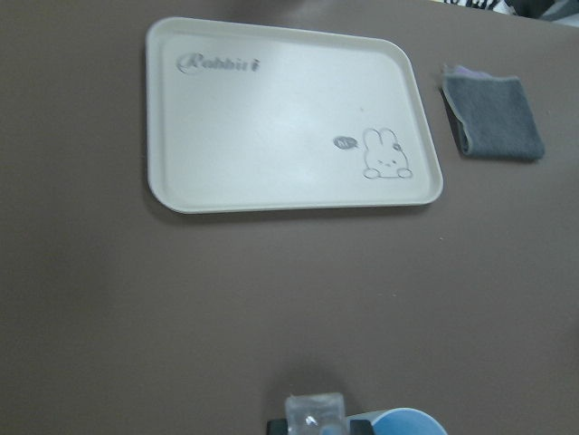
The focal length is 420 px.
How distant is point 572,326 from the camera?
1.507 ft

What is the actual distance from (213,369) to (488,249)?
31.8 centimetres

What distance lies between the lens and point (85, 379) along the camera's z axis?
310mm

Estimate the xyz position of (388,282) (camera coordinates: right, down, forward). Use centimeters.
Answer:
(9.7, 6.1, 41.3)

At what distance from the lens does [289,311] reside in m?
0.374

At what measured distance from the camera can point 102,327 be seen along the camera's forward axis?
326mm

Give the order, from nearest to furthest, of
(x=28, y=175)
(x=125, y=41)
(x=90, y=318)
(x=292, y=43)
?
(x=90, y=318) → (x=28, y=175) → (x=125, y=41) → (x=292, y=43)

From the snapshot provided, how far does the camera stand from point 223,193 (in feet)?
1.289

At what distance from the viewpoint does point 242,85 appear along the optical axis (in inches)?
17.44

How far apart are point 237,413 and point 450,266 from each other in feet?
0.847

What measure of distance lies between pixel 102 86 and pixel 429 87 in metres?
0.377

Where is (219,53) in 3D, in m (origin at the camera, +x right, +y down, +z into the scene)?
(-0.075, -0.178, 0.449)

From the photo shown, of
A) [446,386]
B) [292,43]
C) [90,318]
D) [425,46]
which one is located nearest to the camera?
[90,318]

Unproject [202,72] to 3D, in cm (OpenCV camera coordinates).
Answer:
(-9.0, -15.1, 43.4)

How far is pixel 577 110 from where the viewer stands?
0.600 meters

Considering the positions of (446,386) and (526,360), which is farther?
(526,360)

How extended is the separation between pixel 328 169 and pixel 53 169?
25.4cm

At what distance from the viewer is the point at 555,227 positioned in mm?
505

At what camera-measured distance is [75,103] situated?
0.384 m

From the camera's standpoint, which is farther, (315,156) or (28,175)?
(315,156)

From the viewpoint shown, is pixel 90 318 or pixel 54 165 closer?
pixel 90 318

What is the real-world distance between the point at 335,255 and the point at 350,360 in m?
0.097

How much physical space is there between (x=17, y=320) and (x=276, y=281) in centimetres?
20.3
